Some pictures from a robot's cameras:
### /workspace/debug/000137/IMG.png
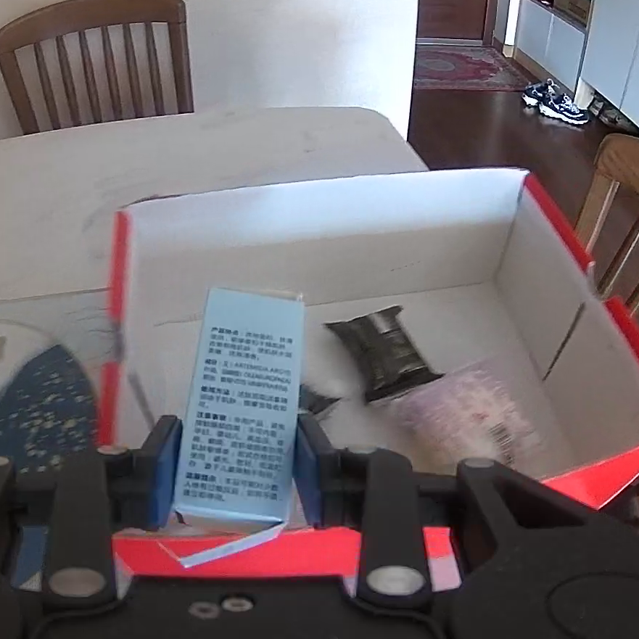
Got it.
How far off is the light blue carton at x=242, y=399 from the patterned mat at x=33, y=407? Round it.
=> approximately 28 cm
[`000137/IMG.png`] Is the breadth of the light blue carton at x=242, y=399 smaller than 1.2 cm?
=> no
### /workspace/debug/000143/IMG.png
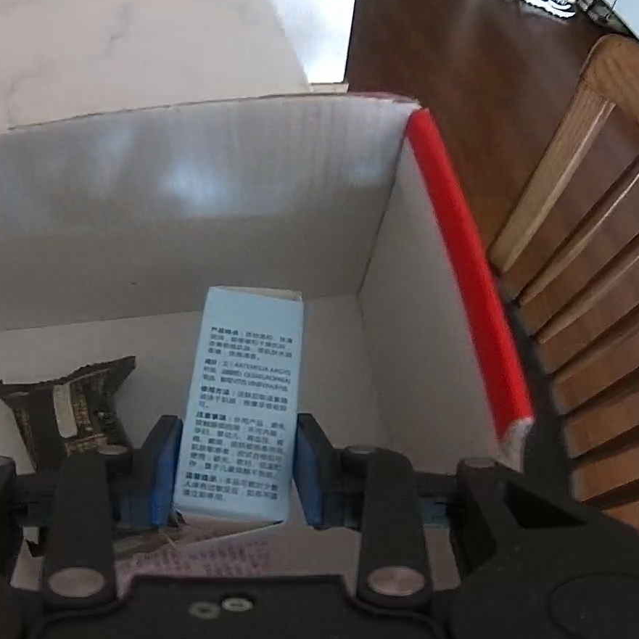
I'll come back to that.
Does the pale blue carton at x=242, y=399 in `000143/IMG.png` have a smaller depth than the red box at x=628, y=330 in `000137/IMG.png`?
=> yes
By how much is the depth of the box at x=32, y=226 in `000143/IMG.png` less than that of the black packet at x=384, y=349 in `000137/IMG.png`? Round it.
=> 16 cm
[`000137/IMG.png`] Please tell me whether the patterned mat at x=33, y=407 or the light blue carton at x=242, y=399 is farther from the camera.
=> the patterned mat
